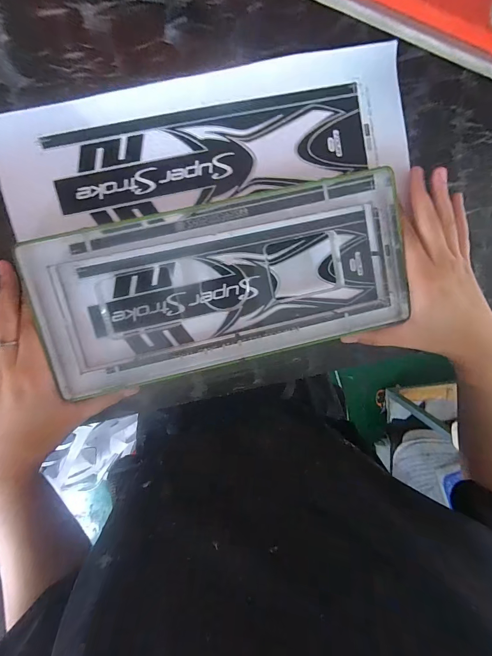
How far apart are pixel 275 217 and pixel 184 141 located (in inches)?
3.91

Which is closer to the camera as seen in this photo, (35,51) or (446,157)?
(35,51)

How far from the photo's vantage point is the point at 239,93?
9.61 inches

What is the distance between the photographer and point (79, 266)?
0.832 feet

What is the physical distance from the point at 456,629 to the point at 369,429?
3.865ft

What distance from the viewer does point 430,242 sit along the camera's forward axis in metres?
0.27

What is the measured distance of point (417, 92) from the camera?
26.6 cm

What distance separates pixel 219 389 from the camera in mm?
301

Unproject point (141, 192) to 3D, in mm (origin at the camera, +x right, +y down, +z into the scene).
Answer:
(-89, -116, 255)

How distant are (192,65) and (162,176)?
0.09 metres

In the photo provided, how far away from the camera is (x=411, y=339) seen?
0.933 ft

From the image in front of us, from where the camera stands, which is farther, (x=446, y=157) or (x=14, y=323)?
(x=446, y=157)

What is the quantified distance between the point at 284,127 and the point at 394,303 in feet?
0.61

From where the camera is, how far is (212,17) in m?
0.24

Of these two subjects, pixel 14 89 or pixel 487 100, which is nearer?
pixel 14 89

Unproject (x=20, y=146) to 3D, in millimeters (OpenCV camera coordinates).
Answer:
(-181, -146, 236)

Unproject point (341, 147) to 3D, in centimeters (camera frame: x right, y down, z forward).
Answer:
(8.4, -16.0, 26.6)

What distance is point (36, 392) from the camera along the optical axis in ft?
0.81

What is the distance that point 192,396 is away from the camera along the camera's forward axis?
297mm

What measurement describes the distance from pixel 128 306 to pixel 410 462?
1372 mm

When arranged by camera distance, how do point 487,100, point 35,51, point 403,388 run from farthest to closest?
1. point 403,388
2. point 487,100
3. point 35,51

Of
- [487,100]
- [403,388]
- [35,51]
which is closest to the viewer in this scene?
[35,51]

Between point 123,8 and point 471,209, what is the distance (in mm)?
344
